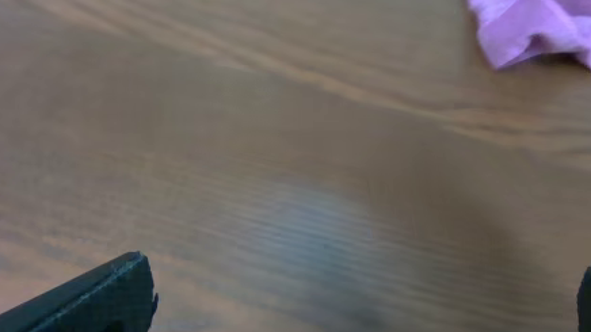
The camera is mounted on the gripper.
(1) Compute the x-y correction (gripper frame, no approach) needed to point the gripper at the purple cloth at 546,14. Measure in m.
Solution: 0.152 metres to the right, then 0.010 metres up
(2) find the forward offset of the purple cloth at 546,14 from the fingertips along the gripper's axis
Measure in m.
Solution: 0.305 metres
